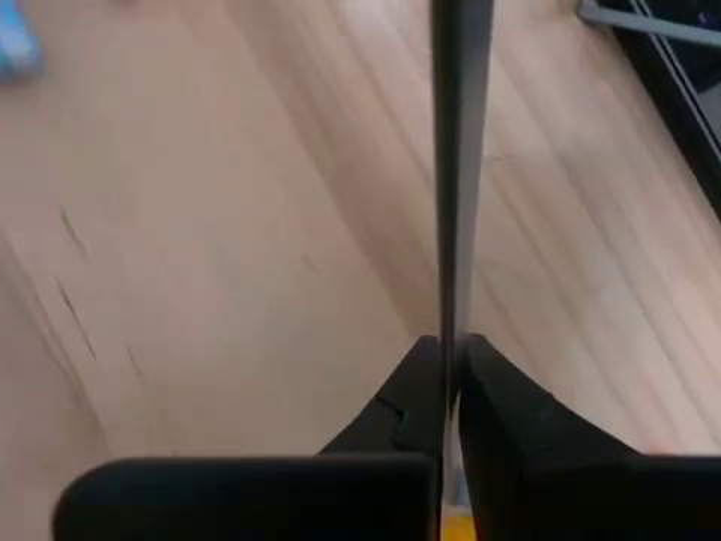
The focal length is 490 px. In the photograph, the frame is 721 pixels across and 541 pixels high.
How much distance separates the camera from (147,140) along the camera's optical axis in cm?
17.2

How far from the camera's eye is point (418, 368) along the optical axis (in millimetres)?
88

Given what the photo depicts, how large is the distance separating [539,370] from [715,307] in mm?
150

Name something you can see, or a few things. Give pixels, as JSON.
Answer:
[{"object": "thin dark strip", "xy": [449, 166]}]

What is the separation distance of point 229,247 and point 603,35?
0.27 meters

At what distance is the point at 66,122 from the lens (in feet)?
0.54

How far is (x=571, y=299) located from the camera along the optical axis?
0.23m

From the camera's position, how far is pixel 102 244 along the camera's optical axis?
159 mm

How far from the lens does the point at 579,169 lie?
0.840 ft

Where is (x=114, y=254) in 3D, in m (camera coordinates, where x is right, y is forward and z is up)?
(-0.076, 0.160, 0.005)

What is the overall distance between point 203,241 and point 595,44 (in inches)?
10.46

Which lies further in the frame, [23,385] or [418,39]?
[418,39]

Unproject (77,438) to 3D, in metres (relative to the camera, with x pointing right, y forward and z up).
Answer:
(-0.080, 0.145, -0.048)

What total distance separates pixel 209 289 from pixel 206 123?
0.06 meters

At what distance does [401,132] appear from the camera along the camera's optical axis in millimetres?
215

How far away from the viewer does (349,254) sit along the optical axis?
191 mm

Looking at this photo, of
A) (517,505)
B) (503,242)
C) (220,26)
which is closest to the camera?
(517,505)

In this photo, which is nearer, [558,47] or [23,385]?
[23,385]
